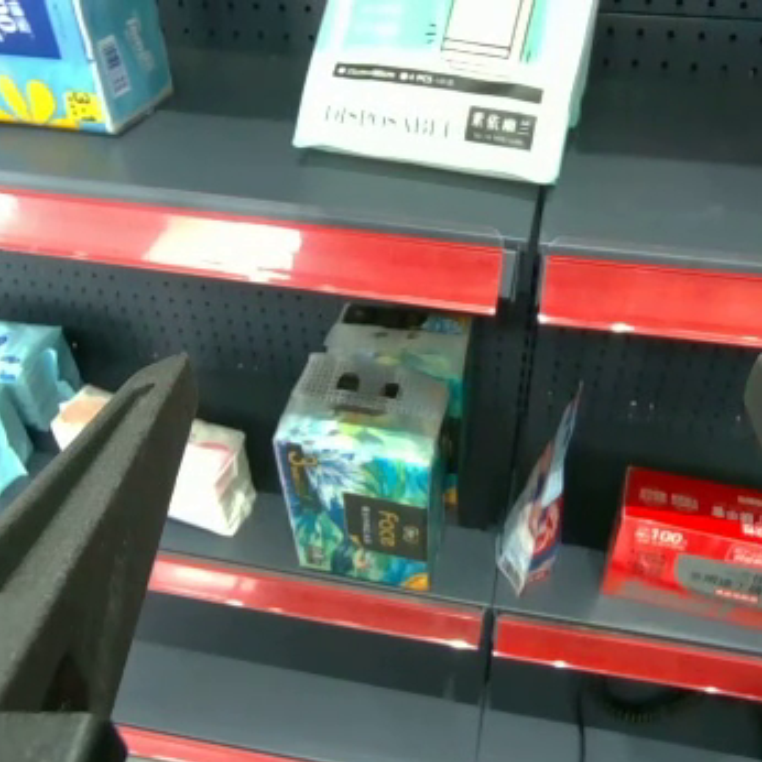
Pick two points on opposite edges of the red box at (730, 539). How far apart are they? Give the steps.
Real size ≈ 11.0 cm
Edges: (718, 603), (740, 490)
Apparent size = √((740 − 718)² + (603 − 490)²) = 115 px
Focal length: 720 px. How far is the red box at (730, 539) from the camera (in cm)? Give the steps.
Depth = focal length × real size / apparent size = 720 × 11.0 / 115 = 68.9 cm
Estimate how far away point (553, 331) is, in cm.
75.0
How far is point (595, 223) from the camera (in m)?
0.435
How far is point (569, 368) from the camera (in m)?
0.779
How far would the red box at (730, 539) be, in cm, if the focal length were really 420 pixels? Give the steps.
Depth = focal length × real size / apparent size = 420 × 11.0 / 115 = 40.2 cm
